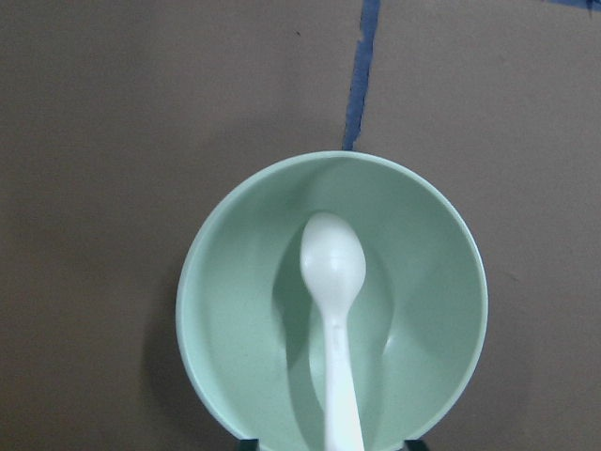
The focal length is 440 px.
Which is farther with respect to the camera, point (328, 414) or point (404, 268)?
point (404, 268)

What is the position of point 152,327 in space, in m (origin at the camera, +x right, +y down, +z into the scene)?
(-0.080, 0.054, 0.237)

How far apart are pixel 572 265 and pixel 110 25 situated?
0.292m

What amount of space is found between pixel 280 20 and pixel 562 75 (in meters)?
0.166

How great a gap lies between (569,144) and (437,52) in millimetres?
95

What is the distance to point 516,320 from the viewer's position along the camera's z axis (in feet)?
0.836

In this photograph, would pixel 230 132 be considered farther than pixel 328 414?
Yes

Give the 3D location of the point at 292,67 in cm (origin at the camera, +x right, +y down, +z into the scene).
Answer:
(-0.5, -8.8, 24.0)

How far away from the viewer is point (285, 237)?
227 mm

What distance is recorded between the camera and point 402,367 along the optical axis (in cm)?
22.4

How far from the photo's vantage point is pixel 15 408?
0.232 m

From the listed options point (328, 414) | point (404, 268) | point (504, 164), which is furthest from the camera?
point (504, 164)

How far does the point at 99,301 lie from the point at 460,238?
18.7cm

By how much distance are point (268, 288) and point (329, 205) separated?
0.055 m

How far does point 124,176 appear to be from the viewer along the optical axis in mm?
234

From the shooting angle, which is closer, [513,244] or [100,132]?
[100,132]

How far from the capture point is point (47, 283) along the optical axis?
23.2 centimetres

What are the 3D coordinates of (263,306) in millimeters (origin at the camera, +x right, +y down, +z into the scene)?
(-20, 41, 228)

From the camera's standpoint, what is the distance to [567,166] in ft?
0.837

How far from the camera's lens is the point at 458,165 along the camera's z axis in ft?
0.818

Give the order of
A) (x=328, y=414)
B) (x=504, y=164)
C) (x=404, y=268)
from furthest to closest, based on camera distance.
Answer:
(x=504, y=164) → (x=404, y=268) → (x=328, y=414)

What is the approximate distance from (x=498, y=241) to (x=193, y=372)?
0.595 ft

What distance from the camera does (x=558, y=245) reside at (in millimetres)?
256
